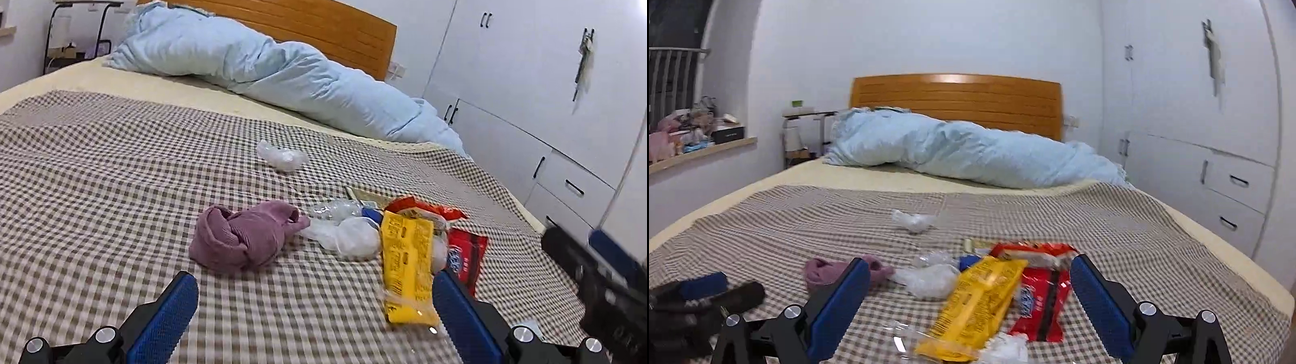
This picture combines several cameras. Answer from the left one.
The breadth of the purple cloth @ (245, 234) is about 61 mm.
